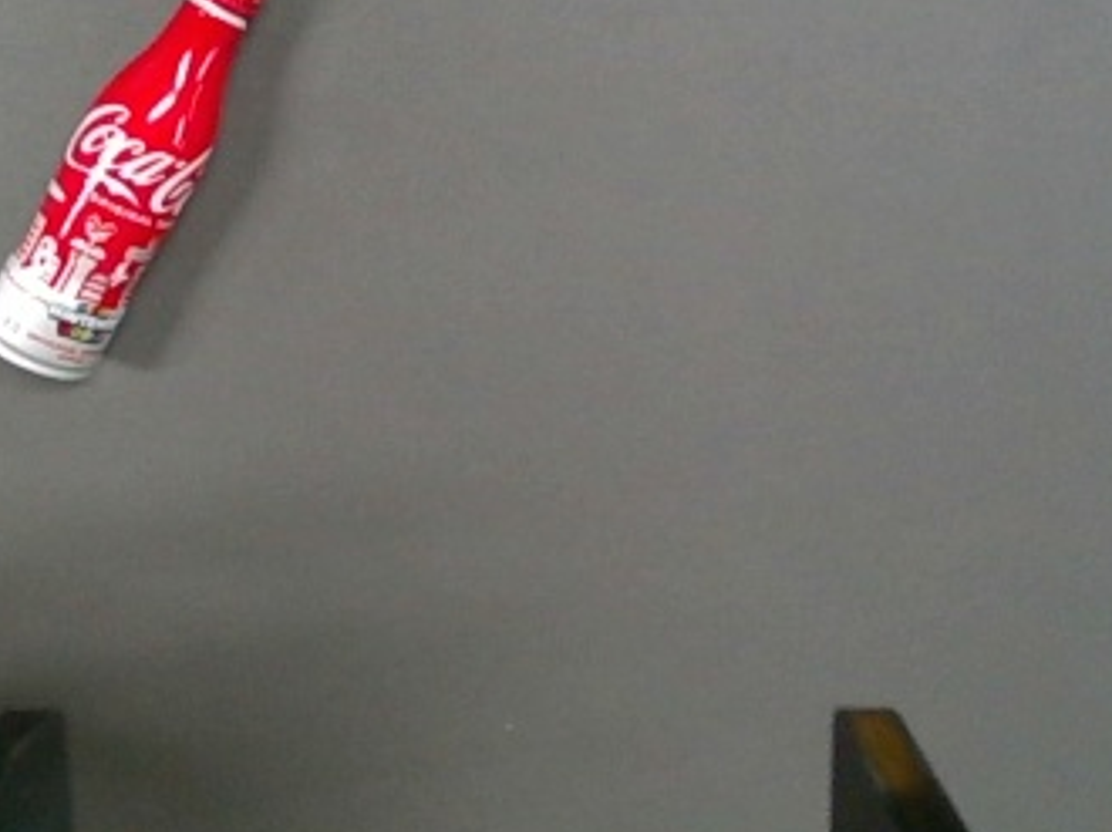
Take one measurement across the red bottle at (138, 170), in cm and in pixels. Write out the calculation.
True size ≈ 5.3 cm
Edges: (72, 135), (188, 198)
Apparent size = √((188 − 72)² + (198 − 135)²) = 132 px
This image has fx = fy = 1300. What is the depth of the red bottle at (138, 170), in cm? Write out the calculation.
Distance from the camera = focal length × true size / apparent size = 1300 × 5.3 / 132 = 52.2 cm
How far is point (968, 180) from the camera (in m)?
0.586
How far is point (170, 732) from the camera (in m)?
0.621
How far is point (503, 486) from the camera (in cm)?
60.5
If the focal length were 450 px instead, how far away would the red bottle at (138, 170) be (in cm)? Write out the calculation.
Distance from the camera = focal length × true size / apparent size = 450 × 5.3 / 132 = 18.1 cm
